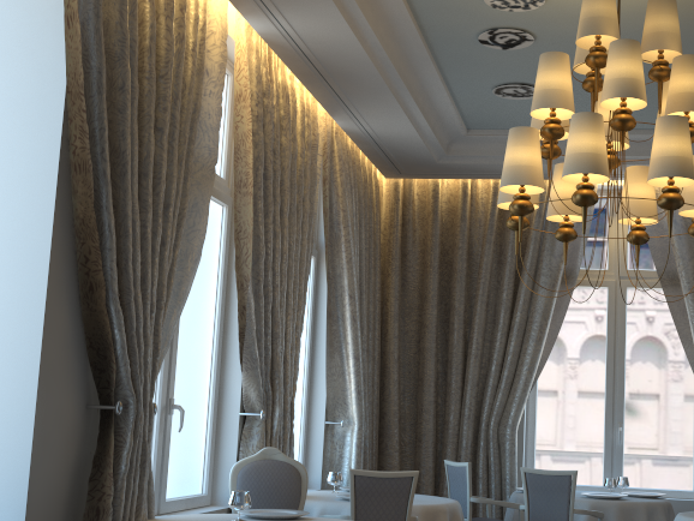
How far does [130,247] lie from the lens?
565cm

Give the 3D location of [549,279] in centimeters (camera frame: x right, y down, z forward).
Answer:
(211, 19, 1096)

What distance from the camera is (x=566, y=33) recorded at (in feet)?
25.4

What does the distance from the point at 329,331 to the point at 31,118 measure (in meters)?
4.96

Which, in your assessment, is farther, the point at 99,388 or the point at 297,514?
the point at 297,514

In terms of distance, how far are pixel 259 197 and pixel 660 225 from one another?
5098 mm

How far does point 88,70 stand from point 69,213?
719 millimetres

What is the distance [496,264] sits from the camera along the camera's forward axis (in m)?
11.3

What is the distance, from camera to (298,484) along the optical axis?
7.03 metres

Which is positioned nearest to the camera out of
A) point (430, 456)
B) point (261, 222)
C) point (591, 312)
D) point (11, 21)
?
point (11, 21)

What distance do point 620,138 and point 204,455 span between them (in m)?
3.77

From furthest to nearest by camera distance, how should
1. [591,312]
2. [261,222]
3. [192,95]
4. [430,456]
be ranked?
[591,312] → [430,456] → [261,222] → [192,95]

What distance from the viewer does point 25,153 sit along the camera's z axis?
17.8ft

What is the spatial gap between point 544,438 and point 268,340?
10.5 m

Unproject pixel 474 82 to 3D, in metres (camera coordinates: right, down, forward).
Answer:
(1.09, -1.52, 9.02)

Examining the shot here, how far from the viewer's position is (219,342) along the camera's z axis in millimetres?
7961

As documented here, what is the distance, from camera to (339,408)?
10230 millimetres

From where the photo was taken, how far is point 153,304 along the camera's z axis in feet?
19.6

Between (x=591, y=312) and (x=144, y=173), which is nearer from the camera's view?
(x=144, y=173)

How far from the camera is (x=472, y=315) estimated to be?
11.4 meters

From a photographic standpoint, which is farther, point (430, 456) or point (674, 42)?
point (430, 456)

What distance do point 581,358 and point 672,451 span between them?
213 centimetres

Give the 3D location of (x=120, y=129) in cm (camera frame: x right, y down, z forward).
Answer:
(-116, -68, 564)
